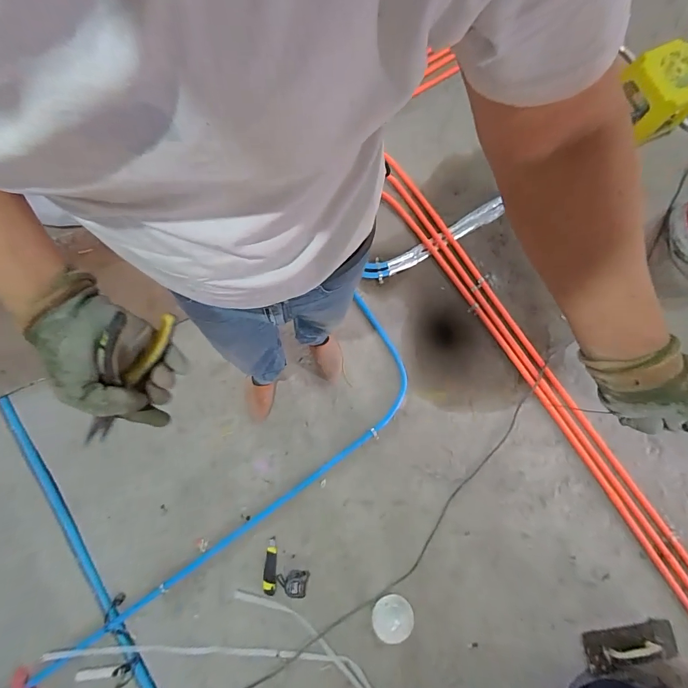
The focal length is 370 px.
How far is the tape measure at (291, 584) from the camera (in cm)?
113.8
